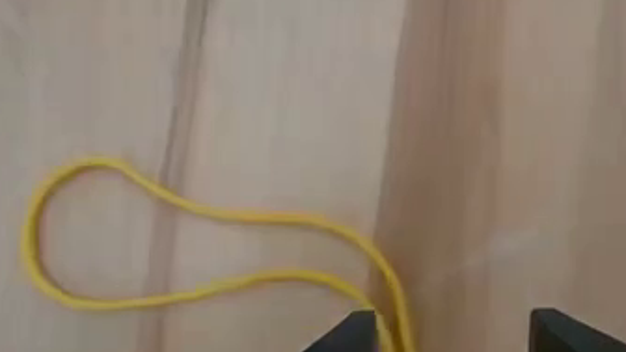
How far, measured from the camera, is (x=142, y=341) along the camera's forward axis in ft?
0.417

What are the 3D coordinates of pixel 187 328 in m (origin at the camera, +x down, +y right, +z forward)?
(0.032, -0.026, 0.127)

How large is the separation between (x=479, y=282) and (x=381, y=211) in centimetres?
2.7

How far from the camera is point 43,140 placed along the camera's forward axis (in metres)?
0.133

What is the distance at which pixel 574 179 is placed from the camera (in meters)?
0.131

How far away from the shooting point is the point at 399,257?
129 millimetres

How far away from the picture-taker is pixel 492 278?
0.421 ft

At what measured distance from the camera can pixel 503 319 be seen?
12.7 cm

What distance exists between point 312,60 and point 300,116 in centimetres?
1.2

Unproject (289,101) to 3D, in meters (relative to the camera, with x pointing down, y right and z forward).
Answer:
(-0.016, -0.005, 0.134)

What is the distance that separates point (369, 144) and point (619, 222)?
0.196 feet

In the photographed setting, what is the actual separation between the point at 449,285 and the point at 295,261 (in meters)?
0.034

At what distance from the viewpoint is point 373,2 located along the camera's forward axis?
136mm

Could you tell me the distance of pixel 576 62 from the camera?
0.442 feet

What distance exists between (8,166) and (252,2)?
6.0cm

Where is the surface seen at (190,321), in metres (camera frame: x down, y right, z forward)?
(0.030, -0.025, 0.128)

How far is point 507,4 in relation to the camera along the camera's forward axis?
136mm
